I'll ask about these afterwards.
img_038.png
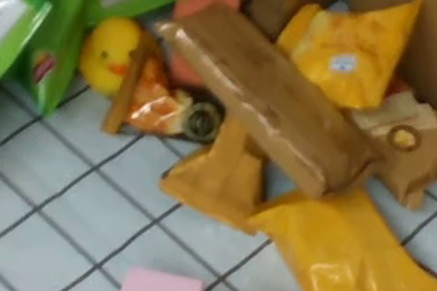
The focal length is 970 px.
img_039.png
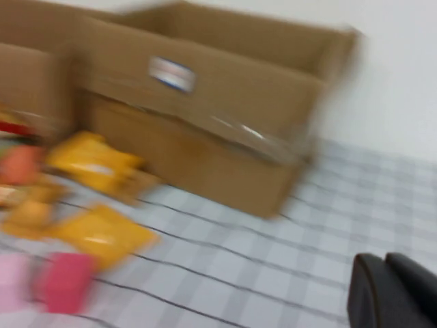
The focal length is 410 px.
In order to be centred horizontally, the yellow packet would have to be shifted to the right.
